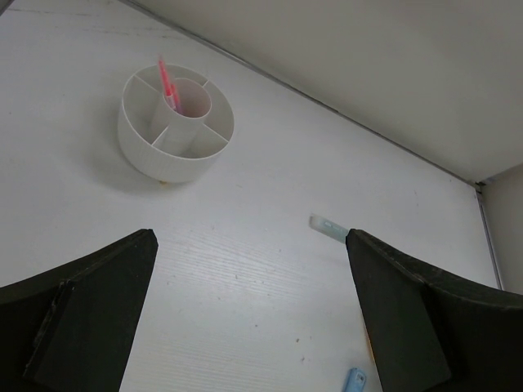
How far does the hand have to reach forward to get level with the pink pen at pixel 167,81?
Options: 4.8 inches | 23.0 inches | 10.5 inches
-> 10.5 inches
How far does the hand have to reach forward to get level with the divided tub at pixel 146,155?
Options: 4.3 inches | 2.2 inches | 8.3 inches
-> 8.3 inches
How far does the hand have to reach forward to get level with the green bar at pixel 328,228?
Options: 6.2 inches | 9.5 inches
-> 9.5 inches
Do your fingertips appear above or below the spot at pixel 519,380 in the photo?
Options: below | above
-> above
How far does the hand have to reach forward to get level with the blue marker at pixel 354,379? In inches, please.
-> 0.4 inches
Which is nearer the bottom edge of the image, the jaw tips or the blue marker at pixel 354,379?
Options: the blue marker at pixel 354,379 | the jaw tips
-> the blue marker at pixel 354,379
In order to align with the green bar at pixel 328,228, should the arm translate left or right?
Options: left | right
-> right
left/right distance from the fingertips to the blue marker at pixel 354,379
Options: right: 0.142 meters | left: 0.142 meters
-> right: 0.142 meters
